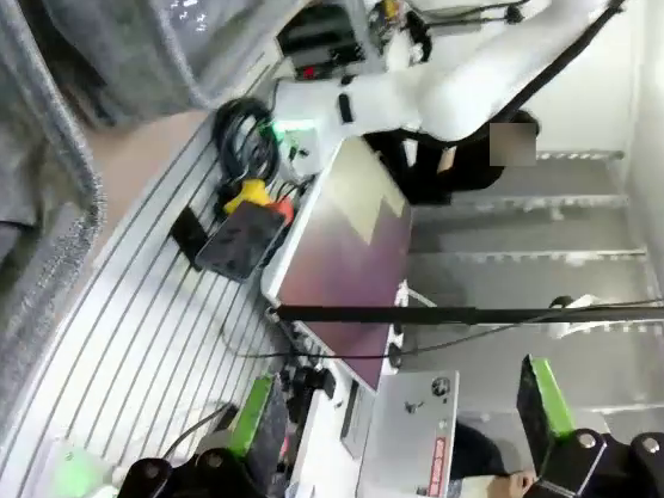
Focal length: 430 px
Using depth, how far is point <588, 180> from point <296, 247>? I need it in metres.
Answer: 3.39
Using depth, how far is point <508, 103> from point <329, 18>? I need it in metres.
Answer: 1.61
Using depth, how far is point <428, 10> from point <53, 171>? I need it in metres.
Answer: 2.28
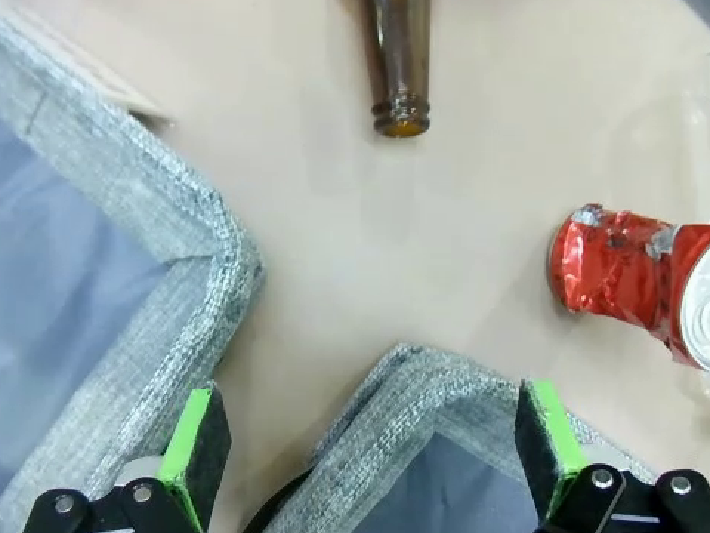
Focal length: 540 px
Using depth, how far is point <518, 502> from point <113, 197>? I need it in metres.
Answer: 0.24
Using depth, how far is point <512, 376> from point <389, 224>? I need it in metres.
Answer: 0.10
Using depth, how far is point <215, 159> from point <255, 148>? I need it in metres.
Answer: 0.02
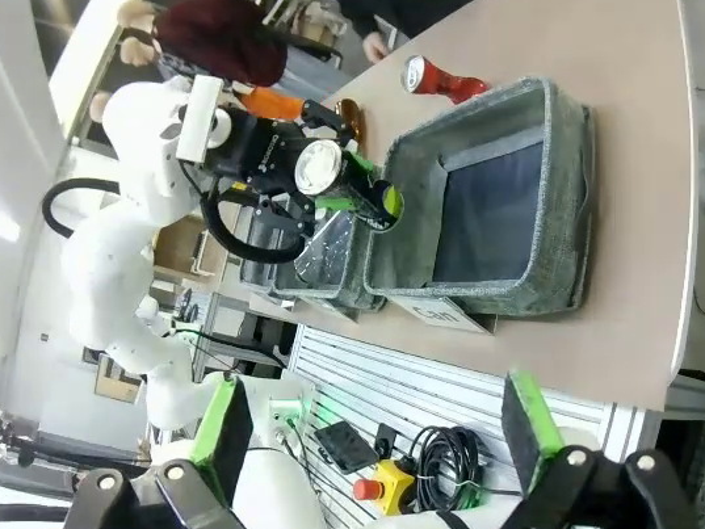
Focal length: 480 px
Using depth, how far is point <359, 343> from point <390, 133>? I need it in metres.
Answer: 0.46
Using depth, how far is point <0, 8> from point <412, 113>? I need it in metres.
Answer: 2.85
Using depth, how far is point <34, 424> from point <437, 92>? I need it in metres.
Answer: 6.65
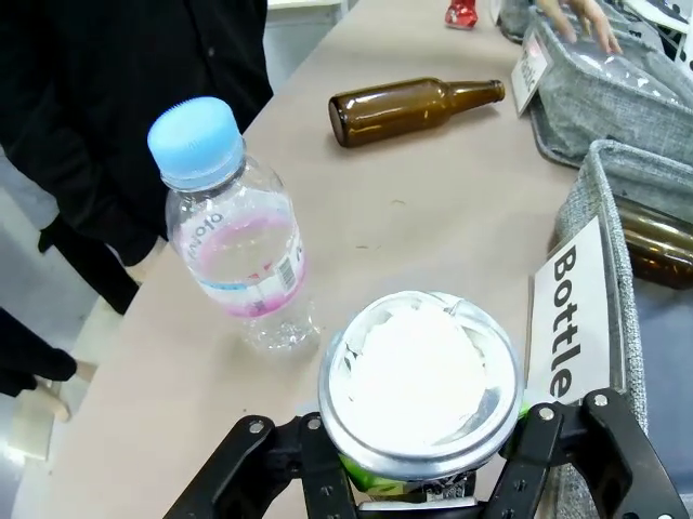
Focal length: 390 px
Using depth, how far is point <389, 63> from point <617, 108>? I need it in metres.
Answer: 0.33
Using depth, how far is point <531, 108> from point <386, 71>? I need it in metres.
Answer: 0.20
Using depth, how far is point <618, 377> from point <408, 262>? I need it in metres.
Answer: 0.17
